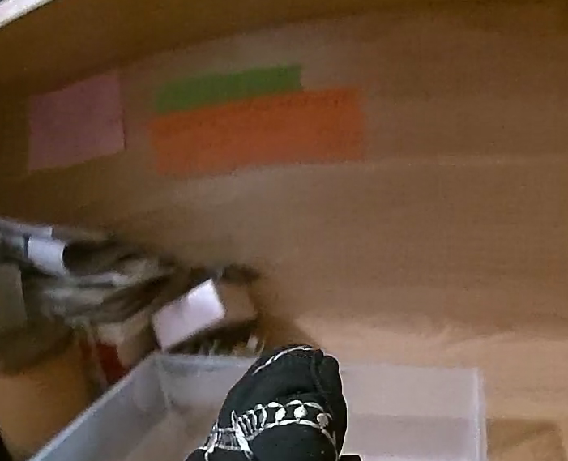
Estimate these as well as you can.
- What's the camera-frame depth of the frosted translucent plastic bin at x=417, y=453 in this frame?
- 33.2 cm
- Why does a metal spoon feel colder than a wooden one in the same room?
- Metal conducts heat away from your hand faster than wood does.
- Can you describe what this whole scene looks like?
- A translucent plastic bin sits in front of a wooden panel with pink, green and orange pieces stuck to it. A cluttered pile of papers and boxes is on the left. A black object with white decorative patterns pokes up at the bottom.
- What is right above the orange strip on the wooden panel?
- A narrower green strip is right above the orange one.
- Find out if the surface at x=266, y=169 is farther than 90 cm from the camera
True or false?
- False
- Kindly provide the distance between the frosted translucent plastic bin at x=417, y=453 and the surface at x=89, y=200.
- 41.7 cm
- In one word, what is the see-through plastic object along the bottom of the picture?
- Bin
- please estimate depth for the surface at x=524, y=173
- 37.8 cm
